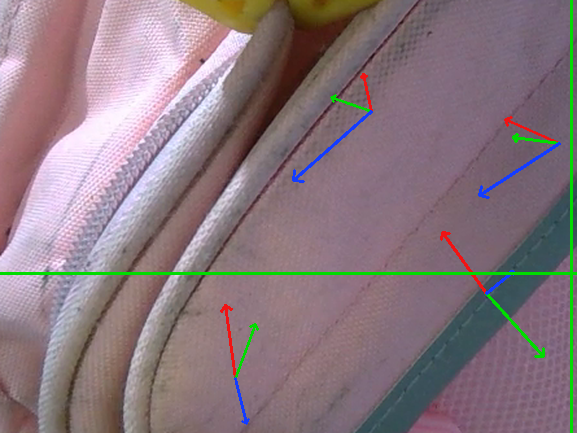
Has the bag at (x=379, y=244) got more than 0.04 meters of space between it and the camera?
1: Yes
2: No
1
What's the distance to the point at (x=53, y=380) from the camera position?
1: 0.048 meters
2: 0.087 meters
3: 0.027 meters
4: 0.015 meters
2
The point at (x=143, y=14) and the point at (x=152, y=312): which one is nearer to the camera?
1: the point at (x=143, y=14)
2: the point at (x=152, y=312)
2
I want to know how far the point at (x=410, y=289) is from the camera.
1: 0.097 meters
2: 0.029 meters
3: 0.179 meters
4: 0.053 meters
1
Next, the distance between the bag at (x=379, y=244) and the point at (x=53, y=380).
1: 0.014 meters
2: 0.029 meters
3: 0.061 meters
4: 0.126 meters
3
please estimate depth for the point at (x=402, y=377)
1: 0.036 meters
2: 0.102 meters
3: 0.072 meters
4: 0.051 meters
2
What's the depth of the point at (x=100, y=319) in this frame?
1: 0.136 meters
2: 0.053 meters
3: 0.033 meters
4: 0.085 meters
4
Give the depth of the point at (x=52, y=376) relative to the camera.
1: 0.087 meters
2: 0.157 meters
1
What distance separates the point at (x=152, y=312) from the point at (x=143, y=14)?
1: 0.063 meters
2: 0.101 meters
1
